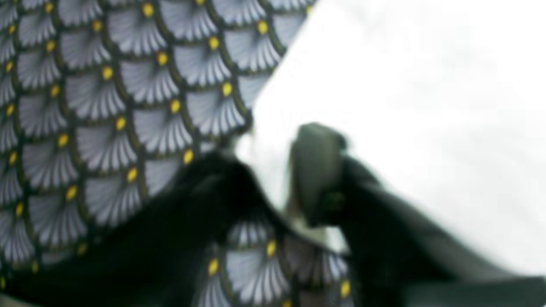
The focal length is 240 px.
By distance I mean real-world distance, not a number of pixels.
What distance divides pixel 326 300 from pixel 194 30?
0.471ft

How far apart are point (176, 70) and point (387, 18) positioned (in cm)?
11.1

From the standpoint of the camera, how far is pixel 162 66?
12.0cm

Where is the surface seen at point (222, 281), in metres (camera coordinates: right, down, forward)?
(-0.022, 0.057, 0.104)

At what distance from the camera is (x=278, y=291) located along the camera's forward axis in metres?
0.102

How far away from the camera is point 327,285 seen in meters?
0.101

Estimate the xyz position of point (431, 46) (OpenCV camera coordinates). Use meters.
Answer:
(0.081, -0.055, 0.118)

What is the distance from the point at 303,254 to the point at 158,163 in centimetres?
7.9

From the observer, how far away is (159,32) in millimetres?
124

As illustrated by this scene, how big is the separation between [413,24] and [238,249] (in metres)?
0.141

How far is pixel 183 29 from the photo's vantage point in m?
0.123

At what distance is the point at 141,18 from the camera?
125mm

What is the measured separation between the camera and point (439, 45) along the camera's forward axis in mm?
118

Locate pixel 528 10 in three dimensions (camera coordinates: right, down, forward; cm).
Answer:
(13.6, -7.6, 12.0)

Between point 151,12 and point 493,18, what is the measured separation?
179 mm

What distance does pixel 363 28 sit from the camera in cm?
12.1

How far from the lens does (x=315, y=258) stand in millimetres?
104
